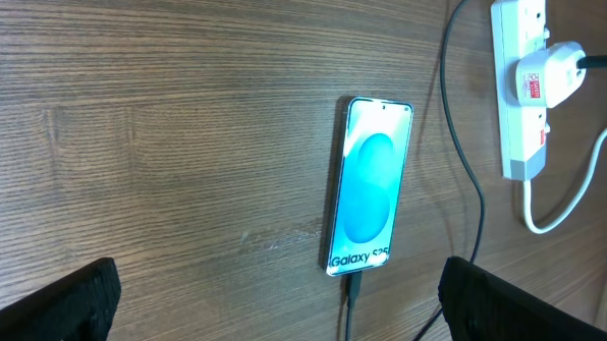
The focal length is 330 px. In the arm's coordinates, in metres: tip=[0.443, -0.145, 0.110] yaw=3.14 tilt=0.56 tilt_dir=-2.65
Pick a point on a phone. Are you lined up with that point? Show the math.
Phone: pixel (372, 187)
Going straight down, the gripper lands at: (181, 177)
Offset right in the image ≈ 0.151 m
Offset up in the image ≈ -0.025 m
Image right, in the arm's axes = (cos(yaw), sin(yaw)) = (cos(3.14), sin(3.14)) = (-1.000, 0.002)
Image up, in the arm's axes = (-sin(yaw), cos(yaw)) = (-0.002, -1.000)
Move = offset right * image right + offset up * image up = 0.151 * (-1.000, 0.002) + (-0.025) * (-0.002, -1.000) = (-0.151, 0.025) m
Target = tip + move = (0.443, -0.145) + (-0.151, 0.025) = (0.292, -0.120) m
Length of the move = sqrt((-0.151)^2 + 0.025^2) = 0.153 m
Lined up (within 0.02 m)? 0.153 >= 0.02, so no
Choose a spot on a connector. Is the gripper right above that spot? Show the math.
Connector: pixel (352, 287)
Going straight down, the gripper lands at: (181, 177)
Offset right in the image ≈ 0.142 m
Offset up in the image ≈ -0.117 m
Image right, in the arm's axes = (cos(yaw), sin(yaw)) = (cos(3.14), sin(3.14)) = (-1.000, 0.002)
Image up, in the arm's axes = (-sin(yaw), cos(yaw)) = (-0.002, -1.000)
Move = offset right * image right + offset up * image up = 0.142 * (-1.000, 0.002) + (-0.117) * (-0.002, -1.000) = (-0.142, 0.117) m
Target = tip + move = (0.443, -0.145) + (-0.142, 0.117) = (0.301, -0.028) m
Length of the move = sqrt((-0.142)^2 + 0.117^2) = 0.184 m
Lined up (within 0.02 m)? 0.184 >= 0.02, so no
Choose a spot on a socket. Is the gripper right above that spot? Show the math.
Socket: pixel (510, 41)
Going straight down, the gripper lands at: (181, 177)
Offset right in the image ≈ 0.312 m
Offset up in the image ≈ 0.103 m
Image right, in the arm's axes = (cos(yaw), sin(yaw)) = (cos(3.14), sin(3.14)) = (-1.000, 0.002)
Image up, in the arm's axes = (-sin(yaw), cos(yaw)) = (-0.002, -1.000)
Move = offset right * image right + offset up * image up = 0.312 * (-1.000, 0.002) + 0.103 * (-0.002, -1.000) = (-0.312, -0.102) m
Target = tip + move = (0.443, -0.145) + (-0.312, -0.102) = (0.131, -0.247) m
Length of the move = sqrt((-0.312)^2 + (-0.102)^2) = 0.328 m
Lined up (within 0.02 m)? 0.328 >= 0.02, so no
